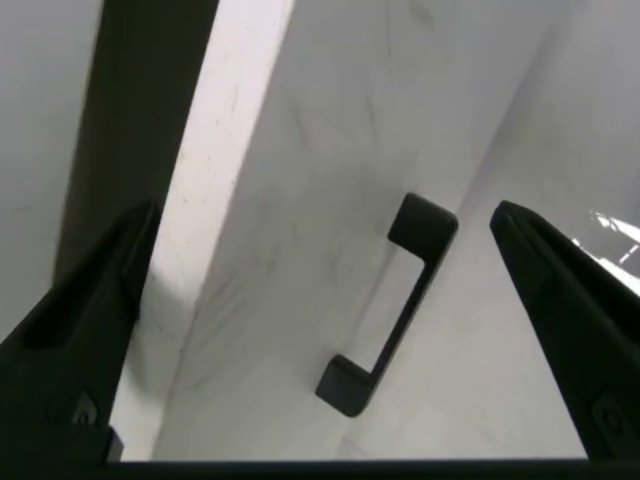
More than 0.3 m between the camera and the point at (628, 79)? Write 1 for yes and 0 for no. 0
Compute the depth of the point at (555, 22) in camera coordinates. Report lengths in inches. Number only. 7.5
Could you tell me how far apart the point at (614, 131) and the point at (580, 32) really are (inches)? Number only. 1.8
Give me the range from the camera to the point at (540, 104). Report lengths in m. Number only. 0.206
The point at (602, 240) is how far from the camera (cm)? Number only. 20.2
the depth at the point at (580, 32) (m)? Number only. 0.193
